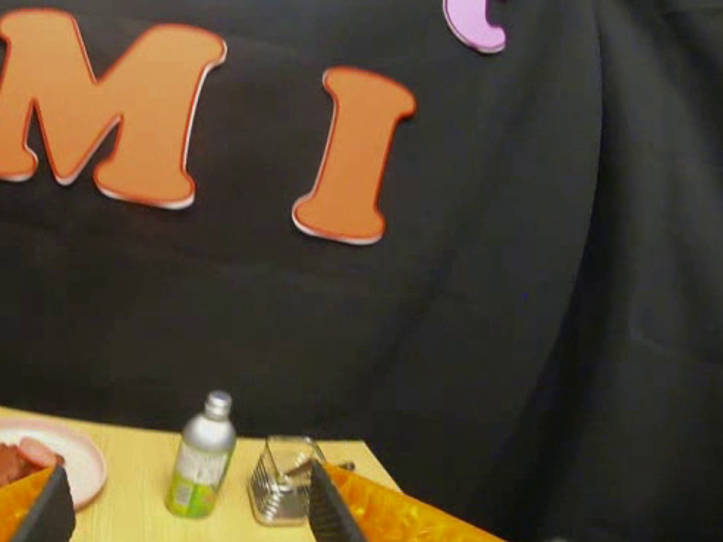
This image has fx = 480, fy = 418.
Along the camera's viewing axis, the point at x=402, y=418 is 35 inches out.
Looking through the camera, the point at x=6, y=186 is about 22 inches away.
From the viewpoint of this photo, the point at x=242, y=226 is 28 inches away.
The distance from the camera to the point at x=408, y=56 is 30 inches.
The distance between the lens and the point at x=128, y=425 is 27 inches.
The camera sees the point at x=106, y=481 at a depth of 18 inches.
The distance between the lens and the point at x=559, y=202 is 37 inches.
